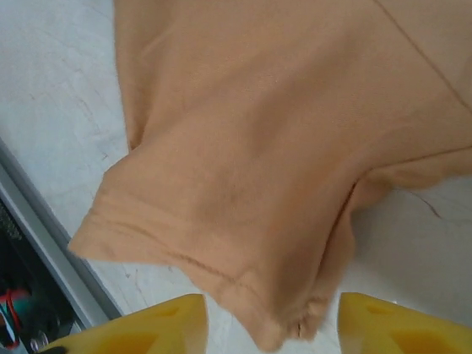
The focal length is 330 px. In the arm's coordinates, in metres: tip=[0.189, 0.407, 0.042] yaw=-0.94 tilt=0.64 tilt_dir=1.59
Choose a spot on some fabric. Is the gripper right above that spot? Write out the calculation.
Fabric: pixel (284, 101)
Going straight down, the gripper lands at: (310, 279)
Gap right in the image ~ -0.011 m
Gap up in the image ~ 0.061 m
Image right, in the arm's axes = (cos(yaw), sin(yaw)) = (cos(-0.94), sin(-0.94)) = (0.590, -0.808)
Image up, in the arm's axes = (-sin(yaw), cos(yaw)) = (0.808, 0.590)
Move = gap right * image right + gap up * image up = -0.011 * (0.590, -0.808) + 0.061 * (0.808, 0.590) = (0.043, 0.045) m
Goal = tip + move = (0.189, 0.407) + (0.043, 0.045) = (0.232, 0.452) m
Length of the move = sqrt(0.043**2 + 0.045**2) = 0.062 m
Lined up (within 0.02 m)? 0.062 >= 0.02, so no
